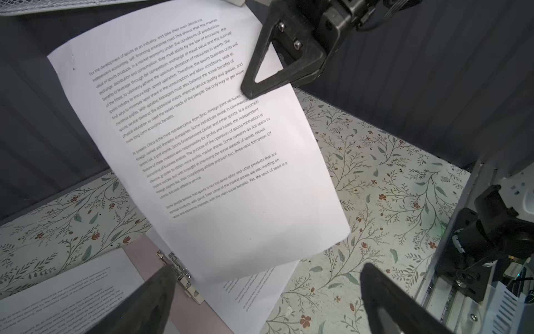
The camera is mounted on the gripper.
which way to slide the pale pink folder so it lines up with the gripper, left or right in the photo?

Right

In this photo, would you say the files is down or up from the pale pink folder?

Up

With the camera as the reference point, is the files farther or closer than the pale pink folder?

Closer

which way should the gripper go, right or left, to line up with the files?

Left

